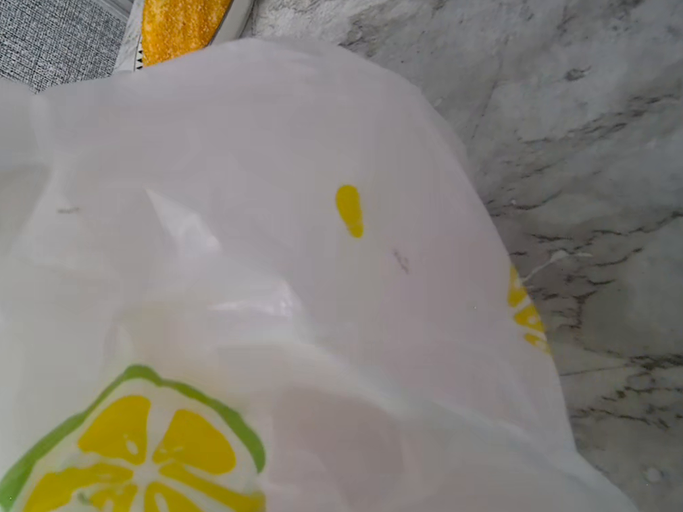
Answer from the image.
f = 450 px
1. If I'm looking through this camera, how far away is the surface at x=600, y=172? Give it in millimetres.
222 millimetres.
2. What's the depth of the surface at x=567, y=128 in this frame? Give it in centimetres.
23.7 centimetres.
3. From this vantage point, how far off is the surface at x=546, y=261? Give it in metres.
0.223 metres.
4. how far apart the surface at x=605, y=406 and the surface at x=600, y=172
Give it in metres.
0.090 metres.
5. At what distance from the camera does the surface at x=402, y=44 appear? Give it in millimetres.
316 millimetres.
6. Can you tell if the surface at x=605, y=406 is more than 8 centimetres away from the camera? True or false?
True.
